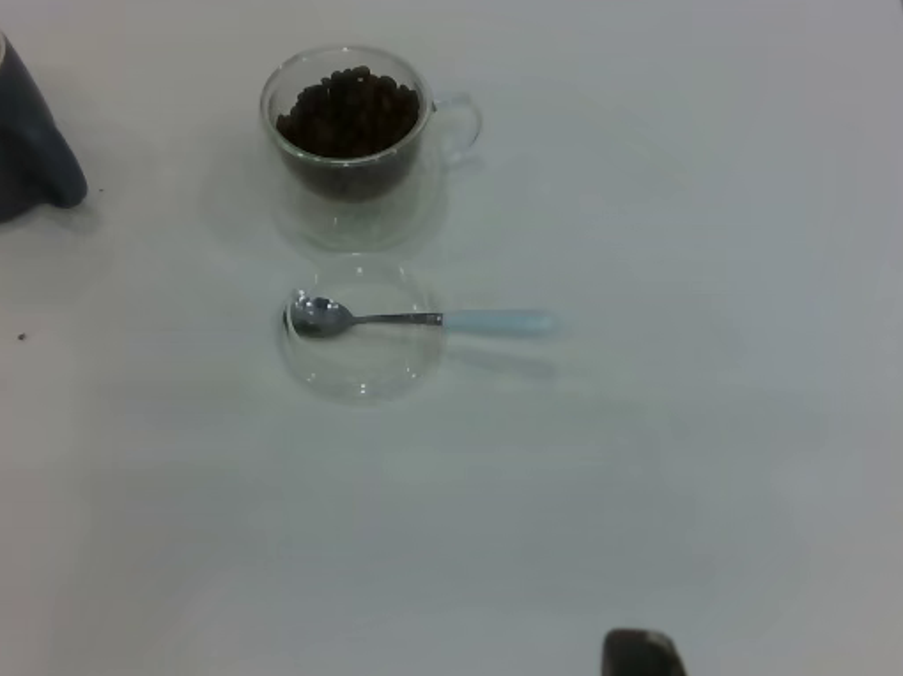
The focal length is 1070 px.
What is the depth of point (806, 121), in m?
0.657
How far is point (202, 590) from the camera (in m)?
0.497
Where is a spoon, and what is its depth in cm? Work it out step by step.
Location: (317, 317)
Edge pixels: (287, 312), (546, 334)
Apparent size = √((546 - 287)² + (334 - 312)²) = 260 px
True size ≈ 13.8 cm
Distance from the camera = focal length · true size / apparent size = 1070 · 13.8 / 260 = 56.8 cm
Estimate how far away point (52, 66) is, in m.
0.683
